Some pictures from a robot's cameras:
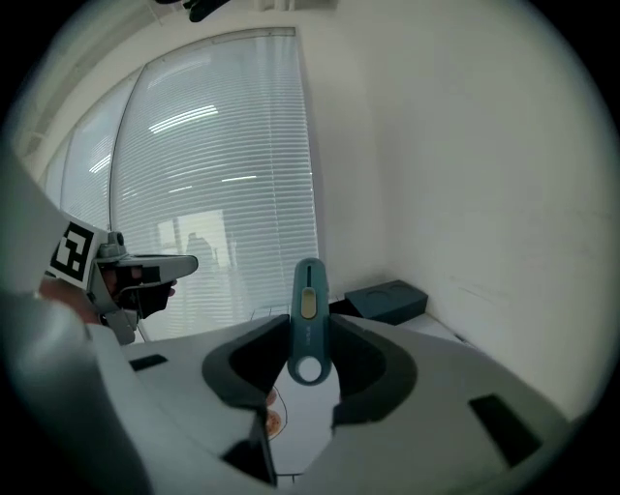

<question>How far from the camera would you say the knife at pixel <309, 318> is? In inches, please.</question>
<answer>3.8 inches.</answer>
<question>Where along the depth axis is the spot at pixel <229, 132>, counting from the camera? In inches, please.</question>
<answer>17.9 inches.</answer>
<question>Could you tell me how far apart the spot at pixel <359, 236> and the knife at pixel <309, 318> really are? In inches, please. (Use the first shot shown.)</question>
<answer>19.6 inches.</answer>
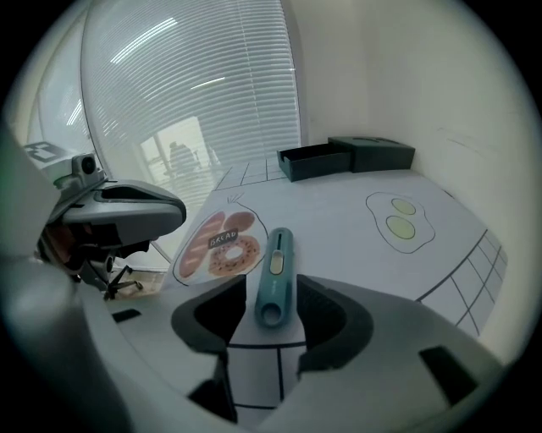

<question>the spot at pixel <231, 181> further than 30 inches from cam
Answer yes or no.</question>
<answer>No.</answer>
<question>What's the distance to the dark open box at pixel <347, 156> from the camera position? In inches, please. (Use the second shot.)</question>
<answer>10.0 inches.</answer>
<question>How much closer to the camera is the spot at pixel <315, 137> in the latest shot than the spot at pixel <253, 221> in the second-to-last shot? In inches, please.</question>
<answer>4.3 inches.</answer>
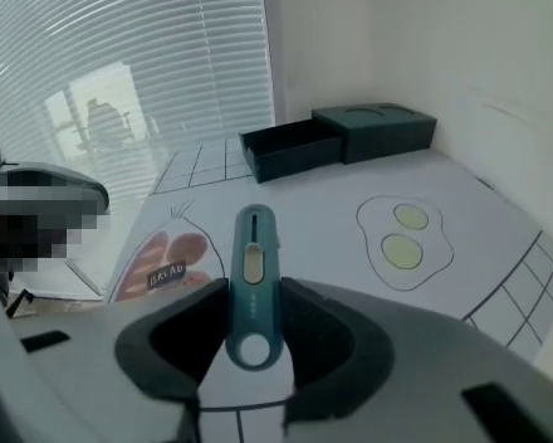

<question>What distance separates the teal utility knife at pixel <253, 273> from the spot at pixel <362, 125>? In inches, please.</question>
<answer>11.5 inches.</answer>
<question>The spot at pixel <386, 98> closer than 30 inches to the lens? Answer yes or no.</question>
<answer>Yes.</answer>
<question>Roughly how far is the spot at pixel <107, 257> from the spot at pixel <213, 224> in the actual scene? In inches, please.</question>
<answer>32.8 inches.</answer>
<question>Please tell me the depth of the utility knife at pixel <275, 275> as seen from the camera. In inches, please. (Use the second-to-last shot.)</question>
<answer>4.1 inches.</answer>
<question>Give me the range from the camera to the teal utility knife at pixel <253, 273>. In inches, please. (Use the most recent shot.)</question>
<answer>4.5 inches.</answer>
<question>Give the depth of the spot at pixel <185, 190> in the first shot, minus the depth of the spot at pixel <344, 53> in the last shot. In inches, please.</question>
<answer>3.9 inches.</answer>
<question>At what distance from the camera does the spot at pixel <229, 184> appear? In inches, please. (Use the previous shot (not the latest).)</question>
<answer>12.7 inches.</answer>
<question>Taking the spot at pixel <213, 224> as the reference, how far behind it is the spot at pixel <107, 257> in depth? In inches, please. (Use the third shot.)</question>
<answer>17.5 inches.</answer>
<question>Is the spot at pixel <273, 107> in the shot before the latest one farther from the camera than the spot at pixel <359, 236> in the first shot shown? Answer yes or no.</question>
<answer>No.</answer>
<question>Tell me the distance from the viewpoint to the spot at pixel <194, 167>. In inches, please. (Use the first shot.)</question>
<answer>17.8 inches.</answer>
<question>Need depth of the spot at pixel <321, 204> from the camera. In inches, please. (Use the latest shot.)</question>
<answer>9.8 inches.</answer>
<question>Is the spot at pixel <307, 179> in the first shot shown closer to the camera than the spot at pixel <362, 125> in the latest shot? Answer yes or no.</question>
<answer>No.</answer>
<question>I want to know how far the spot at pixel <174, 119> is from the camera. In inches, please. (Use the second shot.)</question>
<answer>14.3 inches.</answer>
